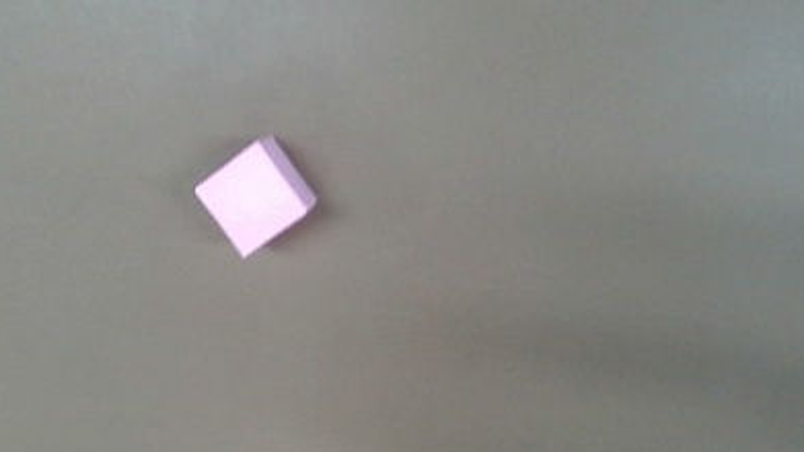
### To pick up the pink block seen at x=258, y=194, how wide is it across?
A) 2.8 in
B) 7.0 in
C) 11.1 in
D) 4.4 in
A)

